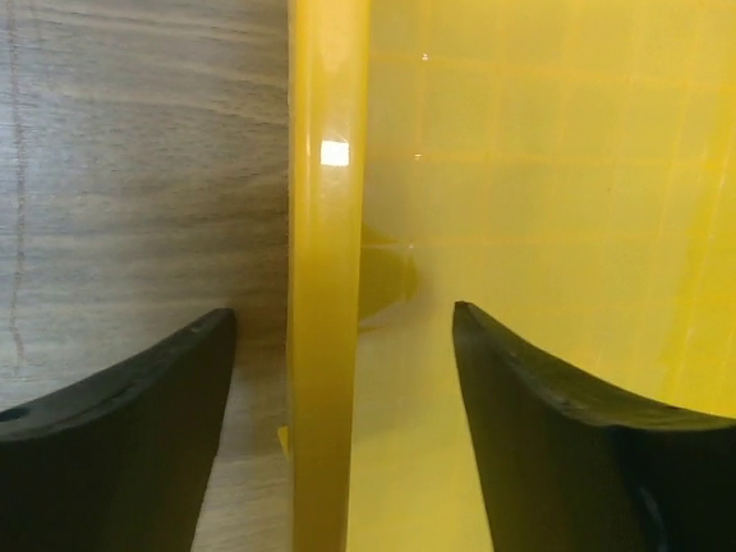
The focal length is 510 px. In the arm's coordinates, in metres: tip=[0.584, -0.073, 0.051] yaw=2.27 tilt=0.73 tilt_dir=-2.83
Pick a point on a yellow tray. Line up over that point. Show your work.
Yellow tray: pixel (550, 156)
Going straight down, the gripper lands at: (328, 299)
Error right in the picture: about 0.081 m
Error up in the picture: about 0.045 m
Picture right, in the arm's axes = (cos(yaw), sin(yaw)) = (cos(2.27), sin(2.27)) = (-0.644, 0.765)
Picture up, in the arm's axes = (-sin(yaw), cos(yaw)) = (-0.765, -0.644)
Move = error right * picture right + error up * picture up = 0.081 * (-0.644, 0.765) + 0.045 * (-0.765, -0.644) = (-0.087, 0.033) m
New position = tip + move = (0.584, -0.073) + (-0.087, 0.033) = (0.497, -0.040) m
Distance to move = sqrt((-0.087)^2 + 0.033^2) = 0.093 m
Already lined up (within 0.02 m)? 0.093 >= 0.02, so no
